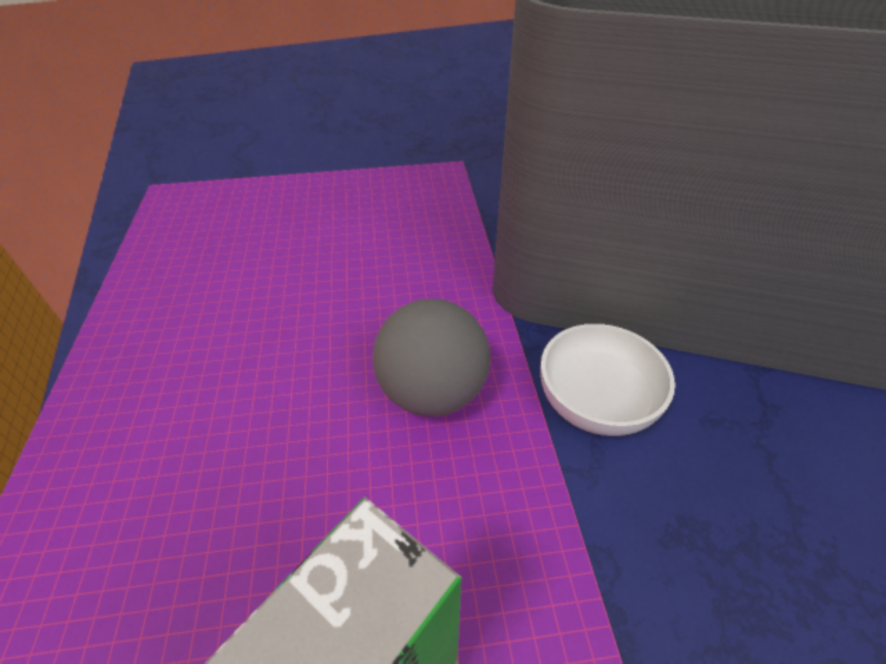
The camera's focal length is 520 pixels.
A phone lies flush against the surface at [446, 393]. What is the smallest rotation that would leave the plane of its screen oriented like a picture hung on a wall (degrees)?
about 12°
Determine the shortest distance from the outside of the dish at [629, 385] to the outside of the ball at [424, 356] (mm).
about 30 millimetres
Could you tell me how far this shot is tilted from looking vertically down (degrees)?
about 43°
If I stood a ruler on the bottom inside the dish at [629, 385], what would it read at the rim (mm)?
about 17 millimetres
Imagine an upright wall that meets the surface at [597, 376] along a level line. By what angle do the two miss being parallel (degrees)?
about 90°
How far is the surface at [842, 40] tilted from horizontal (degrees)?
about 90°
